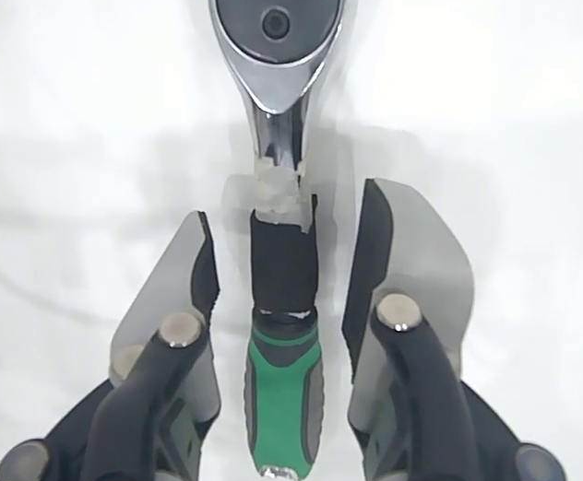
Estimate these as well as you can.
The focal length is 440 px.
**Find the distance between pixel (89, 233) and the camera.**
0.152 m or so.

**checking depth order, pixel (367, 105) or pixel (285, 480) nearer the camera?**
Pixel (367, 105), I think.

**Is pixel (94, 451) less than 0.096 m out from the lens? Reply YES or NO.**
YES

**Measure the straight-line distance from pixel (94, 451) to pixel (89, 233).**
Close to 0.097 m.

**Depth of pixel (491, 401) from the viewer?**
Close to 0.173 m.

